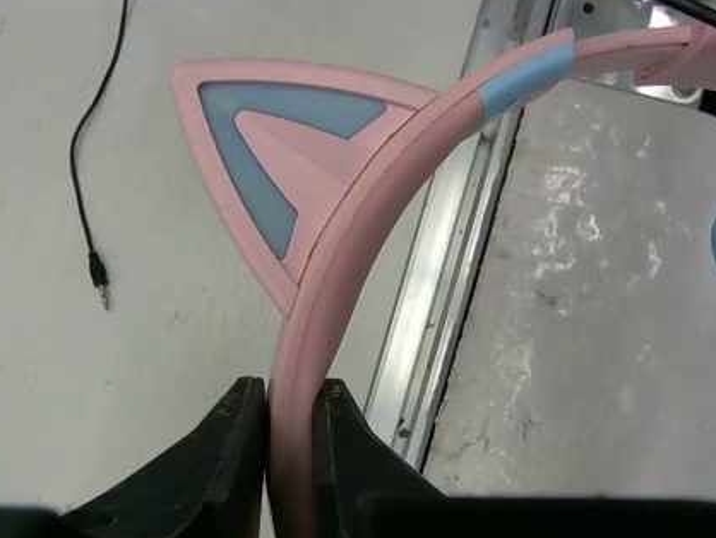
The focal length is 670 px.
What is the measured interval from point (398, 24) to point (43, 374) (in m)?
0.285

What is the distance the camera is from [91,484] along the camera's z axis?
0.359 metres

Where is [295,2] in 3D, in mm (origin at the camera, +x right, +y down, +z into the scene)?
(-37, -154, 398)

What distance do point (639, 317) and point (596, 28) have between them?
16.0cm

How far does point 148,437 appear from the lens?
36.3cm

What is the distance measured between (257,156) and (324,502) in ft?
0.228

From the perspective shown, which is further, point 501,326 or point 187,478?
point 501,326

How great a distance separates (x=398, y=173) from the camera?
0.128 m

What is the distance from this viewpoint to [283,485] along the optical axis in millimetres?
121

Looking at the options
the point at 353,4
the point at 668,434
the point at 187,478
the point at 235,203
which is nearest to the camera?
the point at 187,478

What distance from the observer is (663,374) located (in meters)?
0.363

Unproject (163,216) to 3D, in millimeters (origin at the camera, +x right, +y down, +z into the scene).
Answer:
(-112, -30, 380)

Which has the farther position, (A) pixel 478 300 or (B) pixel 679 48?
(A) pixel 478 300

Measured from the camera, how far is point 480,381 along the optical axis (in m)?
0.363

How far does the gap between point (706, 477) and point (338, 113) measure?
326mm

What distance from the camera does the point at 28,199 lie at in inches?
15.00

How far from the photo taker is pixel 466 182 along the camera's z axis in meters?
0.383

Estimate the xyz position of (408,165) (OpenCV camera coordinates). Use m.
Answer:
(0.009, -0.019, 0.128)

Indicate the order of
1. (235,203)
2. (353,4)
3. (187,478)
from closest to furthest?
(187,478) < (235,203) < (353,4)

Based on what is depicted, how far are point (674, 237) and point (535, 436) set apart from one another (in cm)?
13.1

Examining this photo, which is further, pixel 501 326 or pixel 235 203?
pixel 501 326

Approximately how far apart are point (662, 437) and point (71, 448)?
324 millimetres

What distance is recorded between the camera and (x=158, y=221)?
1.247ft
